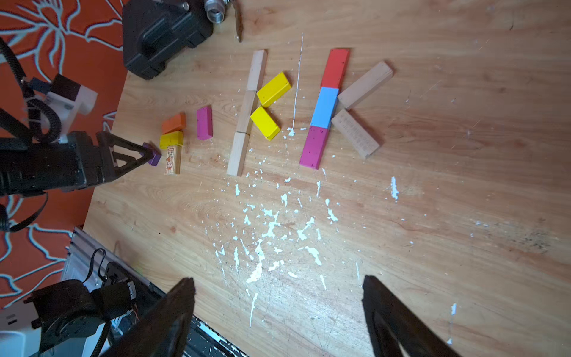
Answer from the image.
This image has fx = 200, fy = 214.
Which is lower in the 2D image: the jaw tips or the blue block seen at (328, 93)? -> the jaw tips
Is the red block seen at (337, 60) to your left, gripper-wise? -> no
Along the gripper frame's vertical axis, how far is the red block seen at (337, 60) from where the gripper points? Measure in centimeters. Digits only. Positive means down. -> -10
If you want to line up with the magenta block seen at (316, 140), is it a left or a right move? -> right
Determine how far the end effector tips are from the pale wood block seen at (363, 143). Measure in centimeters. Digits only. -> 24
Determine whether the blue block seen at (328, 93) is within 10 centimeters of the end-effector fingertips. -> no
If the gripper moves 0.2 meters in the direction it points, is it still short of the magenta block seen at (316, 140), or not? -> yes
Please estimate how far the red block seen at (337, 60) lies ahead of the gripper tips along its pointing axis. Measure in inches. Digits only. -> 12
